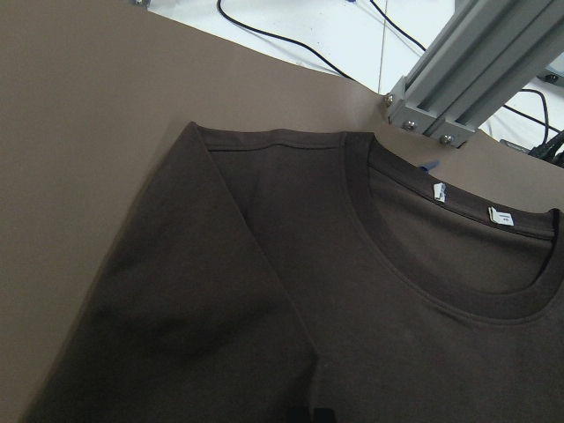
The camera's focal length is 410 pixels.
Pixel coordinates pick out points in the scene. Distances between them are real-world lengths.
> need distance pixel x=403, y=349 to pixel x=275, y=313
8.0 cm
> Looking at this photo, what's the depth of pixel x=275, y=313?
22.7 cm
> Could you figure out which of pixel x=286, y=233 and pixel x=260, y=84 is farther away?
Pixel x=260, y=84
